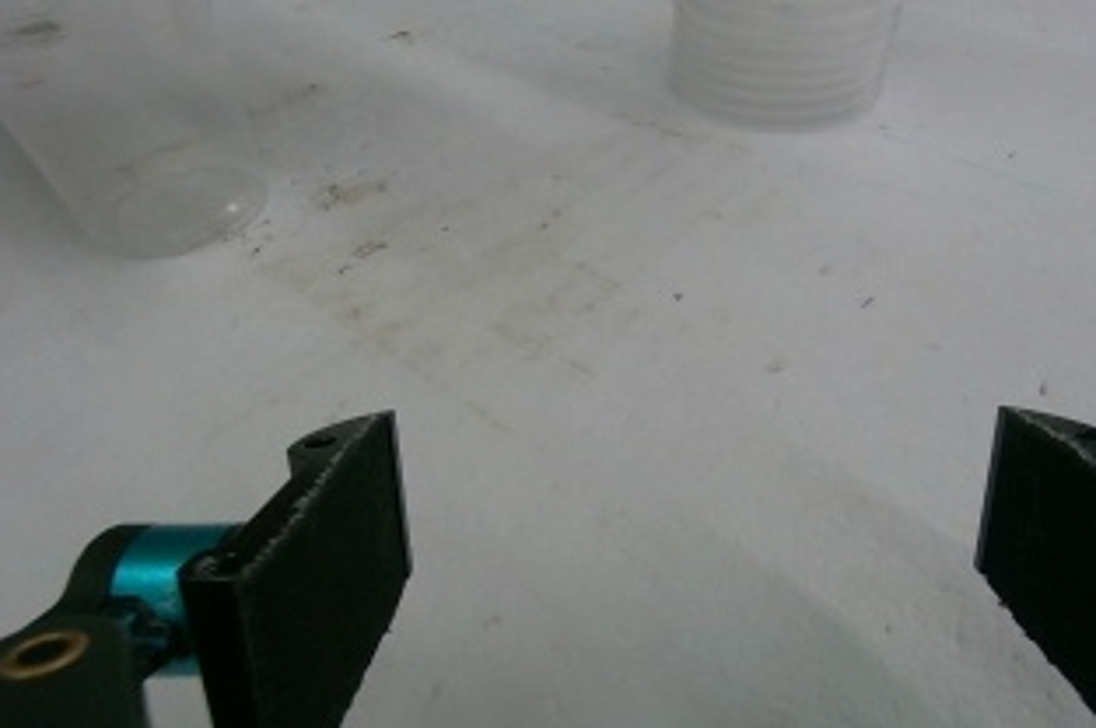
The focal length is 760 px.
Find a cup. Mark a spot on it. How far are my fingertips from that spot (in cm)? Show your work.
Where the fingertips would meet: pixel (672, 463), depth ≈ 11.2 cm
Cup: pixel (779, 61), depth ≈ 22.0 cm
Forward = object depth - fingertip depth = 22.0 - 11.2 = 10.8 cm
Right of the fingertips ≈ 4.0 cm
Down from the fingertips ≈ -11.0 cm
Straight-line distance = √(forward² + right² + down²) = √(10.8² + 4.0² + (-11.0)²) = 15.9 cm
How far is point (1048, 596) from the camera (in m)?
0.085
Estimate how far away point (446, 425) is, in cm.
15.7
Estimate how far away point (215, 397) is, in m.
0.165
